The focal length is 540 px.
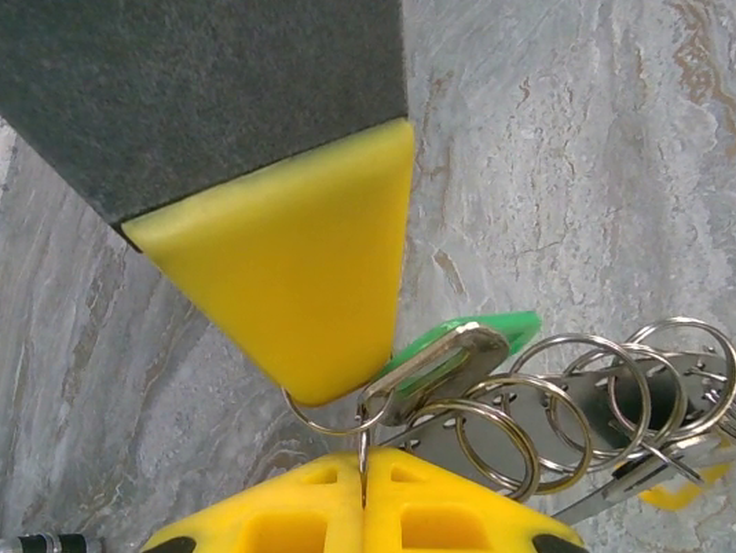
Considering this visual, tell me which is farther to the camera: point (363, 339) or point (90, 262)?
point (90, 262)

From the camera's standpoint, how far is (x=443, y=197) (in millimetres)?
257

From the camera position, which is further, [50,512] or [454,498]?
[50,512]

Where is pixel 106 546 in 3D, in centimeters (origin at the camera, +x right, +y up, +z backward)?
(-15.7, -16.2, -31.6)

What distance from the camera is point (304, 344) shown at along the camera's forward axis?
0.235ft

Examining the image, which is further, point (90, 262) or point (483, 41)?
point (90, 262)

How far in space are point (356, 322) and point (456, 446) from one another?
0.049 meters

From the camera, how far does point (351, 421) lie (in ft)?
0.809

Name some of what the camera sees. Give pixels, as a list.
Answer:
- keyring (314,411)

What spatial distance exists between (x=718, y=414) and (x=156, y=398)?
0.300 metres

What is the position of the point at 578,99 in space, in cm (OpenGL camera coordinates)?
(9.0, 7.6, -23.2)

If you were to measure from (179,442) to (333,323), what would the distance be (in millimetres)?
273

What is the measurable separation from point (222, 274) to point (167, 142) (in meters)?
0.016

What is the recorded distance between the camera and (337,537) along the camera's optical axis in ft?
0.210

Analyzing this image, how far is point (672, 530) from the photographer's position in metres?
0.170

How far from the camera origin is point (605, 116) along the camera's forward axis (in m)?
0.223

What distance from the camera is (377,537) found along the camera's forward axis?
0.209ft

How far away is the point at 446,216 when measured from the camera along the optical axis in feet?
0.828
